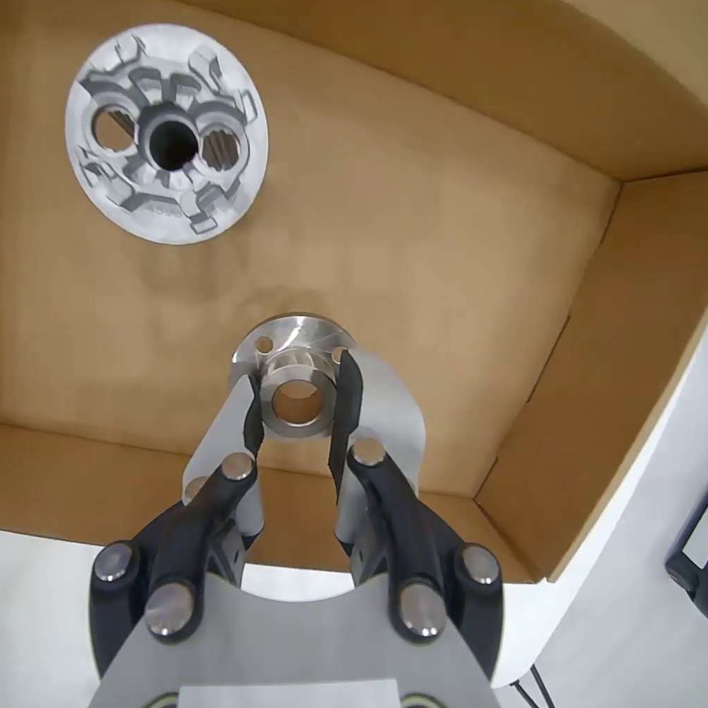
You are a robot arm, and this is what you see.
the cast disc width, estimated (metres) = 0.060
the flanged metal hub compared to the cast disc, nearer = cast disc
